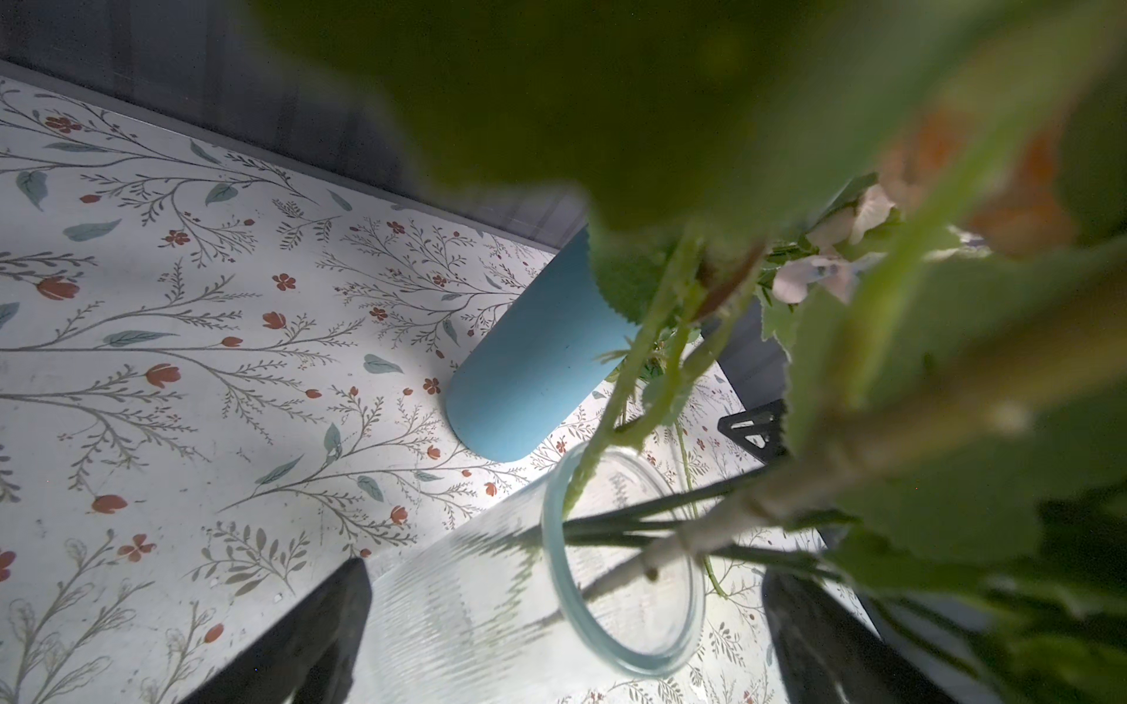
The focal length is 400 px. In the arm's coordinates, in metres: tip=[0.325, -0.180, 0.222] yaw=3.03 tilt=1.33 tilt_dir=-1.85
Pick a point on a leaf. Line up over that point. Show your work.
Leaf: pixel (100, 228)
Where the gripper would land: below the image
Gap right in the image ≈ -0.243 m
Gap up in the image ≈ 0.218 m
Image right, in the arm's axes = (cos(yaw), sin(yaw)) = (cos(3.03), sin(3.03)) = (-0.994, 0.111)
Image up, in the arm's axes = (-sin(yaw), cos(yaw)) = (-0.111, -0.994)
Move = gap right · image right + gap up · image up = -0.243 · (-0.994, 0.111) + 0.218 · (-0.111, -0.994) = (0.217, -0.244) m
New position = tip + move = (0.325, -0.180) + (0.217, -0.244) = (0.542, -0.424) m
Length of the move = √(0.217² + (-0.244)²) = 0.327 m
Already lined up (within 0.02 m)? 0.327 ≥ 0.02, so no
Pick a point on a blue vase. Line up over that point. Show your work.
Blue vase: pixel (534, 368)
Where the gripper would land: below the image
Gap right in the image ≈ 0.039 m
Gap up in the image ≈ 0.161 m
Image right, in the arm's axes = (cos(yaw), sin(yaw)) = (cos(3.03), sin(3.03)) = (-0.994, 0.111)
Image up, in the arm's axes = (-sin(yaw), cos(yaw)) = (-0.111, -0.994)
Move = gap right · image right + gap up · image up = 0.039 · (-0.994, 0.111) + 0.161 · (-0.111, -0.994) = (-0.057, -0.156) m
New position = tip + move = (0.325, -0.180) + (-0.057, -0.156) = (0.268, -0.336) m
Length of the move = √((-0.057)² + (-0.156)²) = 0.166 m
Already lined up (within 0.02 m)? 0.166 ≥ 0.02, so no
